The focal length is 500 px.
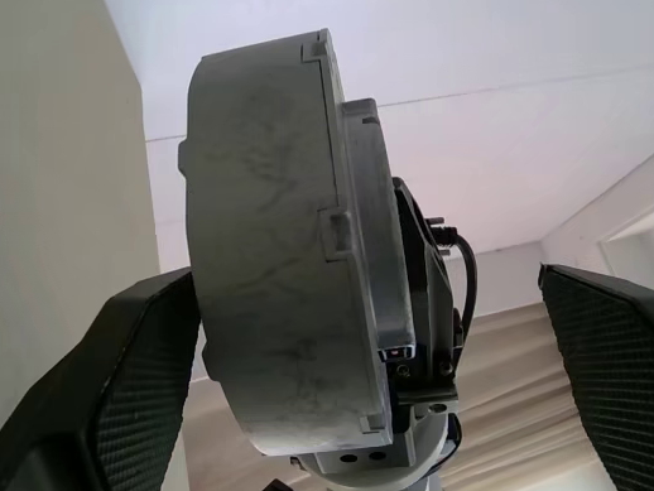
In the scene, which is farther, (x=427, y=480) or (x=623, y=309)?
(x=427, y=480)

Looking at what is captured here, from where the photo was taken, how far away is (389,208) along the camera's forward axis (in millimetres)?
98

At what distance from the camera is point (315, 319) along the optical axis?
0.09 meters

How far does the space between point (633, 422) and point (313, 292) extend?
53 millimetres

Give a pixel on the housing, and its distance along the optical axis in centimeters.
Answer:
(256, 250), 8.5 centimeters

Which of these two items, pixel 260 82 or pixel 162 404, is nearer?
pixel 162 404

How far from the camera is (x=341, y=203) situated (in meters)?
0.09

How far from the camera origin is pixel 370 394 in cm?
9.1

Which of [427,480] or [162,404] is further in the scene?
[427,480]

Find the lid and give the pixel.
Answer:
[370,248]

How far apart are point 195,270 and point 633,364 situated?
7.1 centimetres

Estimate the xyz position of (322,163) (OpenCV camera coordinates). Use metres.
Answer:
(-0.001, -0.015, 0.088)

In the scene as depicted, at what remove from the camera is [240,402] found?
9.3 cm

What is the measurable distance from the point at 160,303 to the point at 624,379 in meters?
0.07

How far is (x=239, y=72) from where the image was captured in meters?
0.10

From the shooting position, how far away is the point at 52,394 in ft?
0.20

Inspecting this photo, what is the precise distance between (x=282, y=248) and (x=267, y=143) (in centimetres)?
2.0

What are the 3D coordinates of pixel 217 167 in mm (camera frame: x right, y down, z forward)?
(-20, -14, 90)

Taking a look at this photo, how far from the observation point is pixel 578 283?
0.297 ft
